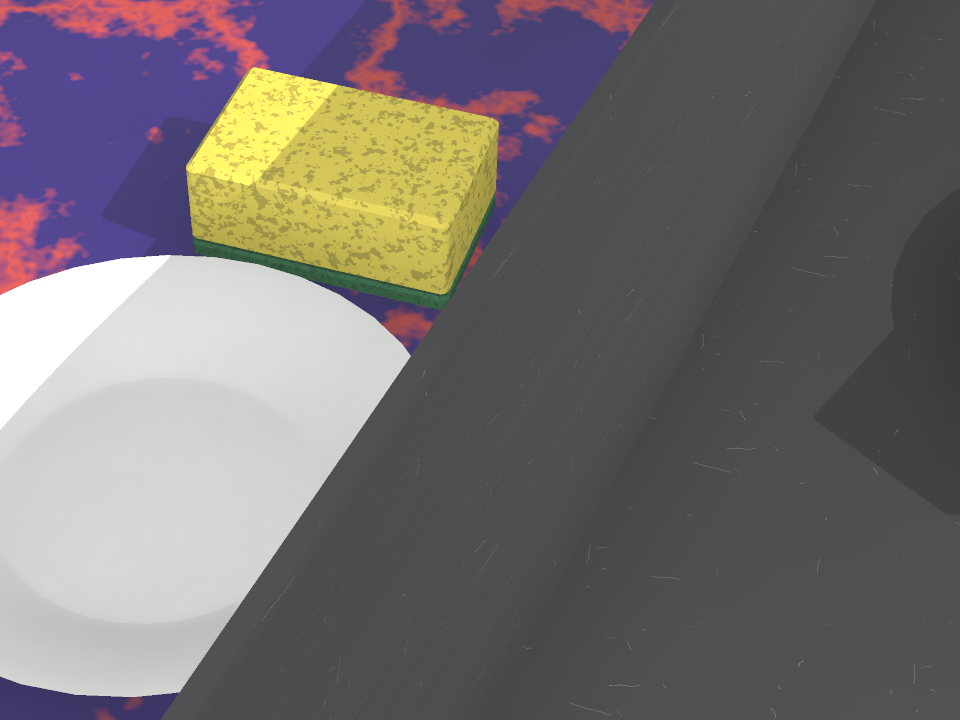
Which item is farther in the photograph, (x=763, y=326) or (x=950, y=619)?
(x=763, y=326)

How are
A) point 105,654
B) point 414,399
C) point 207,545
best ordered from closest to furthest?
point 414,399 → point 105,654 → point 207,545

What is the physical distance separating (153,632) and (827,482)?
0.201 metres

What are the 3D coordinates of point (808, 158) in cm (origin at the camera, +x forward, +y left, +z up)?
(68.5, -11.5, 7.1)

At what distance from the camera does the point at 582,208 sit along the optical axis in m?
0.441

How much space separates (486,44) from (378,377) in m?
0.195

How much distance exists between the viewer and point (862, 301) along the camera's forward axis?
0.634 m

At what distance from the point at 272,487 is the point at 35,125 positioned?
19.5 cm

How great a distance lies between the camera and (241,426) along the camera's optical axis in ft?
1.920

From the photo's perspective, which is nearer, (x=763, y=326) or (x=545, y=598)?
(x=545, y=598)

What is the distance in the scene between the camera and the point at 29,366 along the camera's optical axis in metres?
0.590

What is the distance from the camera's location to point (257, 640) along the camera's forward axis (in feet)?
1.088

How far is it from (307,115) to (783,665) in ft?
0.782

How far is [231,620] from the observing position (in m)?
0.329

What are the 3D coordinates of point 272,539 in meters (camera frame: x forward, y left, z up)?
(0.555, 0.059, -0.051)

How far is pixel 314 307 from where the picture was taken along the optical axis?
0.600 metres

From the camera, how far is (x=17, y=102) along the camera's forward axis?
2.289 feet

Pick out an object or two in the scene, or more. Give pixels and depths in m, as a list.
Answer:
- plate (162,455): 0.576 m
